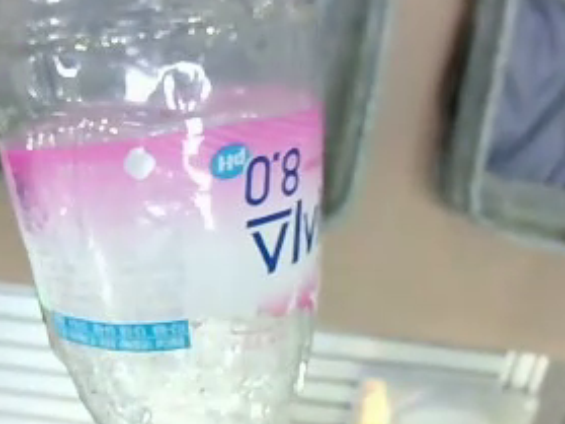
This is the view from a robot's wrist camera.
What's the range from the camera to the pink-label bottle at column 167, row 216? (in cm) That's 9.3 centimeters.
How far off is the spot at column 215, row 400 from whoever took this picture? (in cm) The camera is 10.3 centimeters from the spot at column 215, row 400.
Which of these is closer to the viewer: the spot at column 128, row 268 or the spot at column 331, row 175? The closer one is the spot at column 128, row 268.
How far does the camera sit from the spot at column 353, row 238? (in cm) Its depth is about 61.3 centimeters.
Looking at this photo, what's the depth of the spot at column 209, row 112? (in cm) The depth is 9.3 centimeters.
I'd like the distance from the camera to the spot at column 442, row 96. (in cm) I'd estimate 59.0 centimeters.
Kindly provide the distance between the spot at column 215, row 400 and the pink-label bottle at column 167, row 216. (in cm) Looks like 2.9 centimeters.
